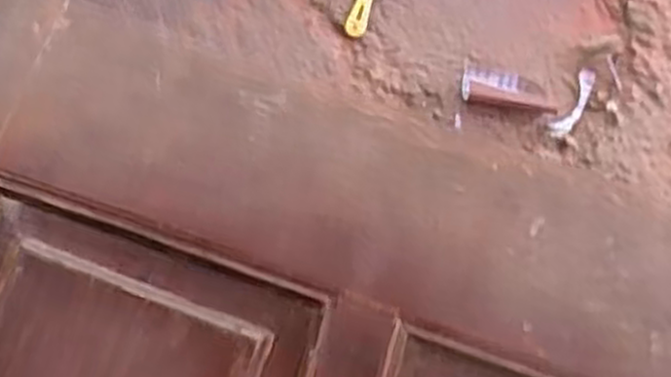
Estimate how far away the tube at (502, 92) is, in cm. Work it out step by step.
Opposite edges: (459, 92), (557, 107)
Physical size ≈ 18.2 cm
Size in pixels = √((557 − 459)² + (107 − 92)²) = 99 px
Focal length ≈ 780 px
Distance from the camera = focal length × physical size / size in pixels = 780 × 18.2 / 99 = 143.4 cm
